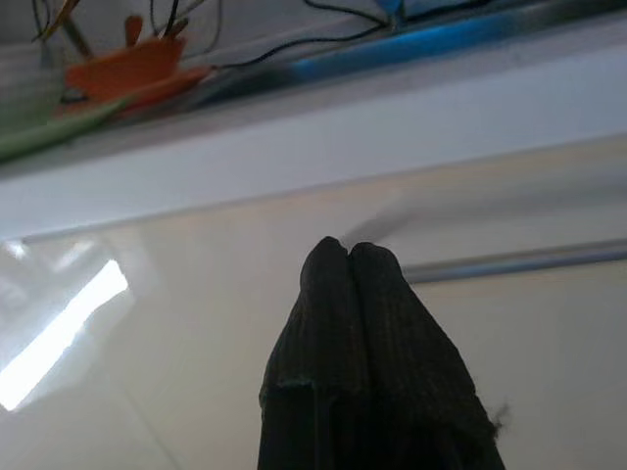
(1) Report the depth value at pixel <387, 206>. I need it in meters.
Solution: 0.209 meters.
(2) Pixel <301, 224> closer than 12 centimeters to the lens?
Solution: no
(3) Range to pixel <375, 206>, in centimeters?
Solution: I'd say 21.0 centimeters.
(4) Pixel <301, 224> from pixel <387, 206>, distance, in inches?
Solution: Just about 1.9 inches.
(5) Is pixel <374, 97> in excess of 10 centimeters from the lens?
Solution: yes
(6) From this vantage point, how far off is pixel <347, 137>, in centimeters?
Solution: Roughly 18.2 centimeters from the viewpoint.
